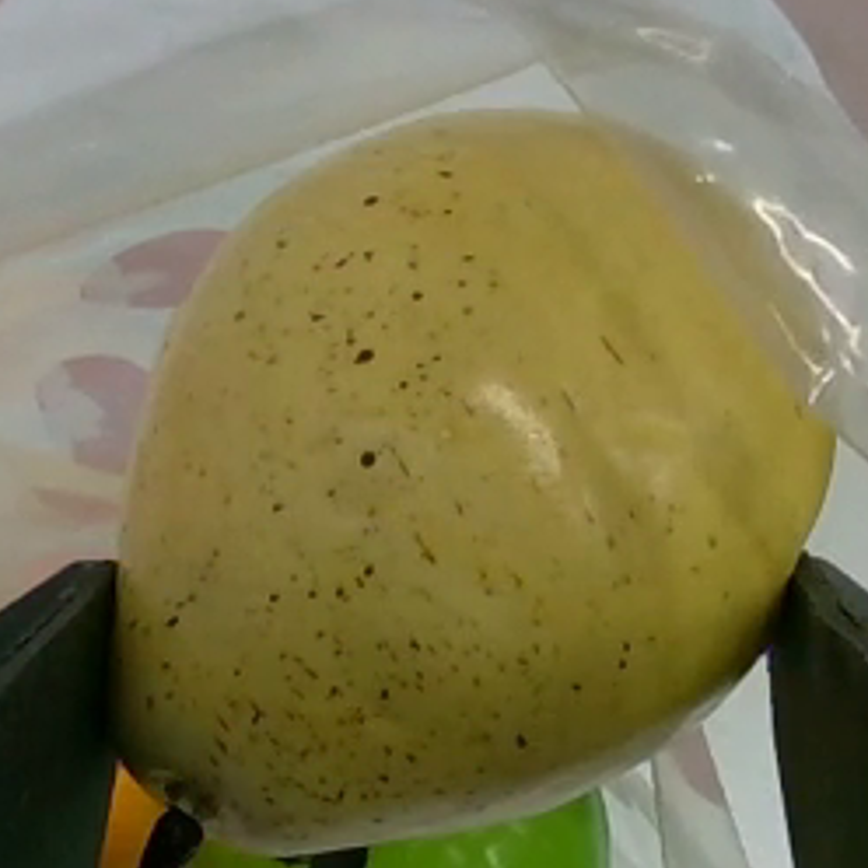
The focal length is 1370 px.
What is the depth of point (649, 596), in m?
0.121
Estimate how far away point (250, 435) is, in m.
0.122
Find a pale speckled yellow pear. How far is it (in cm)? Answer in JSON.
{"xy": [481, 474], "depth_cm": 11.7}
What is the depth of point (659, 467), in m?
0.121
